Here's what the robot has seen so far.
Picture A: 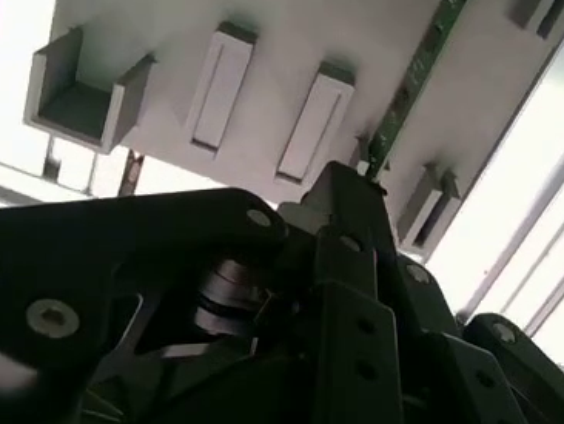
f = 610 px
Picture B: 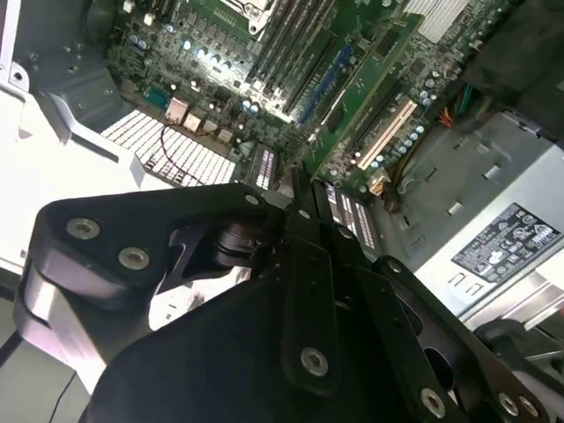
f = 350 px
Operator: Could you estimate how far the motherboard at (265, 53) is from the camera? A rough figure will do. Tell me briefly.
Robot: Close to 34 cm.
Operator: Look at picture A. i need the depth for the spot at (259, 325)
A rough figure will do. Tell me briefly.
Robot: Approximately 11 cm.
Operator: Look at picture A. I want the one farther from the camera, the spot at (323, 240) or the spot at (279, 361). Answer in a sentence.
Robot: The more distant is the spot at (323, 240).
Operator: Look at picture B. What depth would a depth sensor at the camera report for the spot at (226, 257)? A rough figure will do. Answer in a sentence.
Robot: It's roughly 11 cm from the lens.
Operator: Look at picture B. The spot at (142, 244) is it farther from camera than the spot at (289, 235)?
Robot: no
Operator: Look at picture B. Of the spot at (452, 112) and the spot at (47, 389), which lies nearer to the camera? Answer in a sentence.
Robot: The spot at (452, 112) is closest.
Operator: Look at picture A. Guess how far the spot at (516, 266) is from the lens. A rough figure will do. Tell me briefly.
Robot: Around 33 cm.
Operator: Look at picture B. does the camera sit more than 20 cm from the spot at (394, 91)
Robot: yes
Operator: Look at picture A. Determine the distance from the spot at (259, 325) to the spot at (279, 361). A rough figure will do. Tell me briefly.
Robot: Straight line: 3 cm.
